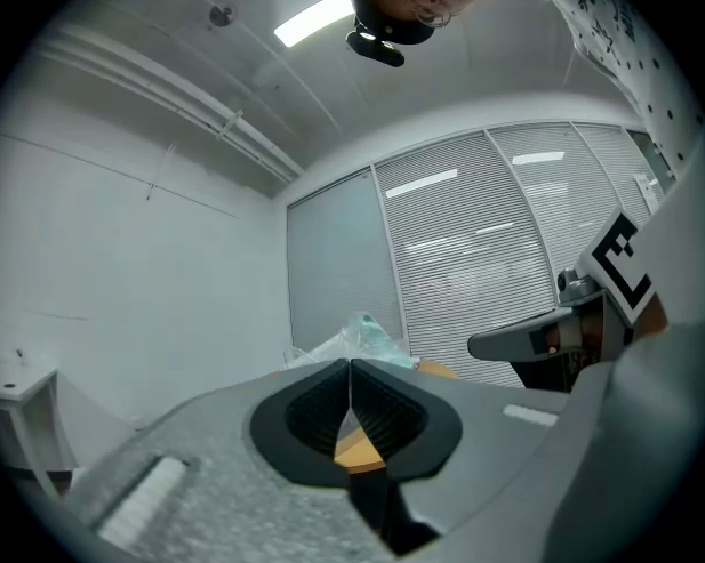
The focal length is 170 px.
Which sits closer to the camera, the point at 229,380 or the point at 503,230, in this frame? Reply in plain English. Of the point at 229,380 and the point at 503,230, the camera is closer to the point at 503,230.
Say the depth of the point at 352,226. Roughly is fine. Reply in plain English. The point at 352,226 has a depth from the camera of 5 ft.
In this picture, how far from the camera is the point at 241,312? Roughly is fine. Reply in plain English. The point at 241,312 is at a depth of 5 ft.
